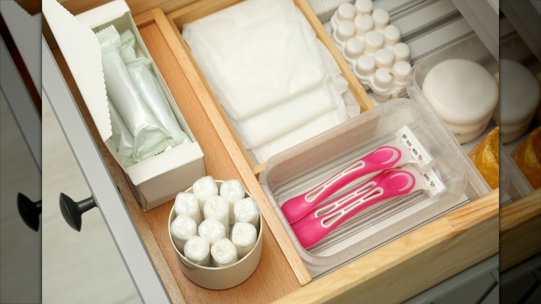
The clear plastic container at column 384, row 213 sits 82.7cm from the camera.
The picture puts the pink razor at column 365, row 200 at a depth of 81.1cm.
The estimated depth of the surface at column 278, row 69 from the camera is 86.0cm.
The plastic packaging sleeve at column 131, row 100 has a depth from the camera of 73.6cm.
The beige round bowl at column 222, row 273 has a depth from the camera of 68.9cm.
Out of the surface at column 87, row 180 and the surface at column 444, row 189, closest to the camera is the surface at column 87, row 180.
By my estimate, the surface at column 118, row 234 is 58.8cm from the camera.
